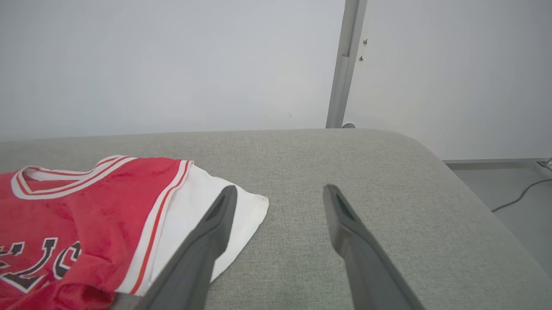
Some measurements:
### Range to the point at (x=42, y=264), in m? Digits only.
0.172

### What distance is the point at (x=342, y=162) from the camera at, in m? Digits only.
0.316

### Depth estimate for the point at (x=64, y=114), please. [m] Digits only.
0.513

